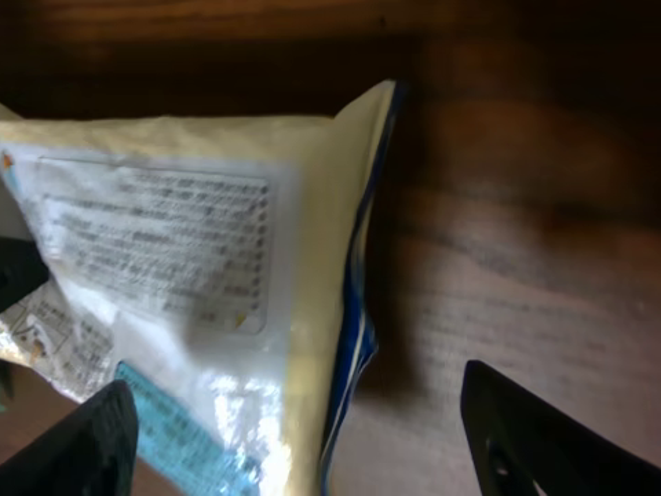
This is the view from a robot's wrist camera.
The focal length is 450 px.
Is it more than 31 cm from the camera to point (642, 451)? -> No.
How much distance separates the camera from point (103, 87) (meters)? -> 0.167 m.
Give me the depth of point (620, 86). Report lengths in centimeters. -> 10.5 cm.
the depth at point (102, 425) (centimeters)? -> 7.7 cm.
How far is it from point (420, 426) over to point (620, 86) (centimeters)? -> 11.2 cm.
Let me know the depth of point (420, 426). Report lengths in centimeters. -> 15.3 cm.
